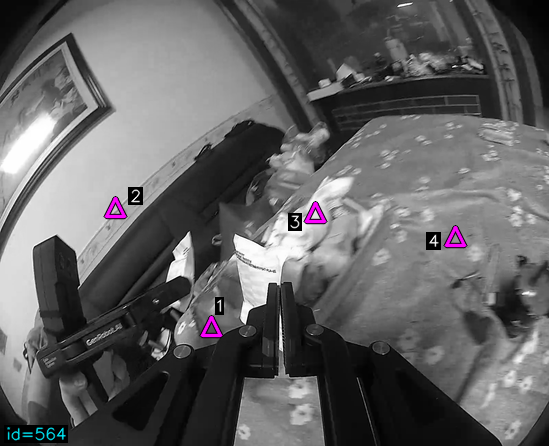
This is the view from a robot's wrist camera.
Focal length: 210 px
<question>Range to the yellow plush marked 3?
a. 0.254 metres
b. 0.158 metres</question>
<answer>a</answer>
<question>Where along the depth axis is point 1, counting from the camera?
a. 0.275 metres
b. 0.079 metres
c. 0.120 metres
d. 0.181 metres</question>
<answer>a</answer>
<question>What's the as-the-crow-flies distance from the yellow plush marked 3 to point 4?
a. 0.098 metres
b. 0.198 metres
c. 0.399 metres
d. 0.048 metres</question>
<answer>b</answer>
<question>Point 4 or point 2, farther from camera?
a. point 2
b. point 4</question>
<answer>a</answer>
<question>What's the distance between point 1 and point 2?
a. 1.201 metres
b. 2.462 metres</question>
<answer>a</answer>
